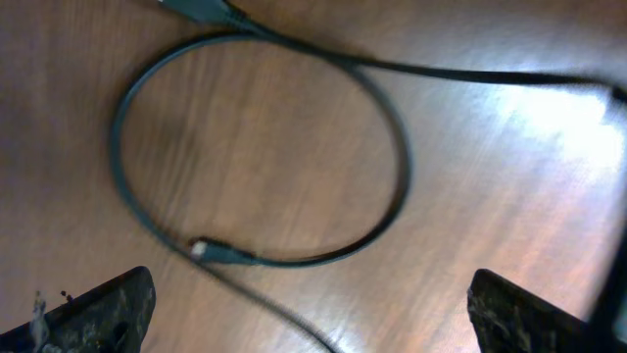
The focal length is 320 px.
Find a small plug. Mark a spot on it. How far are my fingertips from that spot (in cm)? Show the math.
Where the fingertips would meet: at (310, 292), depth ≈ 9.5 cm
Small plug: at (212, 250), depth ≈ 23.6 cm
Forward = object depth - fingertip depth = 23.6 - 9.5 = 14.1 cm
Right of the fingertips ≈ -7.3 cm
Down from the fingertips ≈ 2.1 cm
Total distance = sqrt(forward^2 + right^2 + down^2) = sqrt(14.1^2 + (-7.3)^2 + 2.1^2) = 16.0 cm
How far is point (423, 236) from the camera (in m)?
0.251
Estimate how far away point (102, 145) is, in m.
0.201
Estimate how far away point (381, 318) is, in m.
0.280
